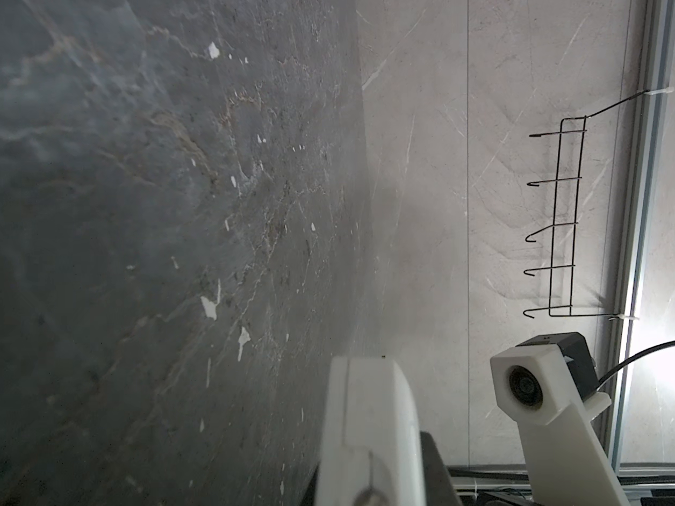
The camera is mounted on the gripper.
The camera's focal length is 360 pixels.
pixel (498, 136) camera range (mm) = 609
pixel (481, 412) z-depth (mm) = 764
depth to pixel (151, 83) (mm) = 92
